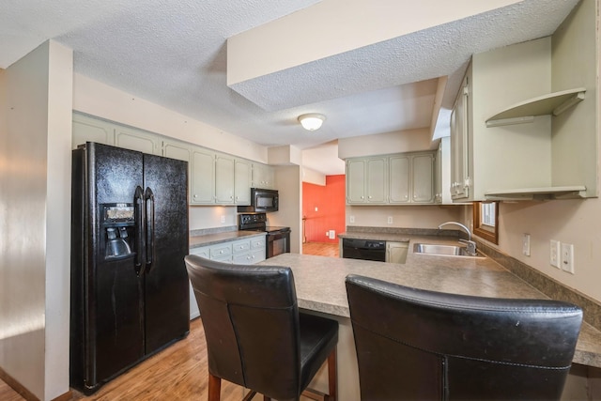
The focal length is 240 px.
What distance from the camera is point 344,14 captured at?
1.28 meters

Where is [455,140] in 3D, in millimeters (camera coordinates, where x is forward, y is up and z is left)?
(1799, 451, -1165)

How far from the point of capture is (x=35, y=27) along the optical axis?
5.07ft

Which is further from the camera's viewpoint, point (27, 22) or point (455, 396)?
point (27, 22)

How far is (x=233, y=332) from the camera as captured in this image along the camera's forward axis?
39.5 inches

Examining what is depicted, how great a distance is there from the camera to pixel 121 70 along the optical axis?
2041 mm

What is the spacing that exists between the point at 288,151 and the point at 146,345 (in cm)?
341

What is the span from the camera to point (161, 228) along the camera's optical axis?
2.17 metres

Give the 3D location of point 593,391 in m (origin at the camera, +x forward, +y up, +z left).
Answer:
(0.93, -0.74, -1.14)

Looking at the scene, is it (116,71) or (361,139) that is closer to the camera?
(116,71)

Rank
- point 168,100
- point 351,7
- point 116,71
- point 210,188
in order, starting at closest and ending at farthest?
point 351,7, point 116,71, point 168,100, point 210,188

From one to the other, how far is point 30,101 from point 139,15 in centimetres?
113

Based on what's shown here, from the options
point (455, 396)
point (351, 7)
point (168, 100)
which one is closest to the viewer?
point (455, 396)

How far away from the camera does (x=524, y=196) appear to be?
1.21 metres

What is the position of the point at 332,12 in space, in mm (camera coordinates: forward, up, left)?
(1309, 1024, -177)

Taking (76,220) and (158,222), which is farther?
(158,222)

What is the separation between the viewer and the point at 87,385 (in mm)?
1711

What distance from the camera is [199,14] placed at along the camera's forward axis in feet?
4.66

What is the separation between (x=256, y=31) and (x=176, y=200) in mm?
1630

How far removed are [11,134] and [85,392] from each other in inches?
80.1

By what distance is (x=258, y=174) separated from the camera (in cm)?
450

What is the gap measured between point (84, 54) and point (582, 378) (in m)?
3.45

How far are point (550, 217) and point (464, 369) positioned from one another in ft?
3.54
